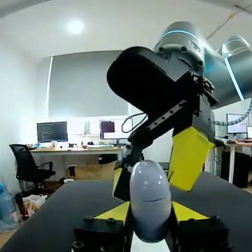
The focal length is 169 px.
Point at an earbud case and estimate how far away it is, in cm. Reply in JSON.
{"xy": [149, 199], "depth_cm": 9.0}
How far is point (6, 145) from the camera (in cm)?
173.1
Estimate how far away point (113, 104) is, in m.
2.703
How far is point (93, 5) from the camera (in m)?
1.433
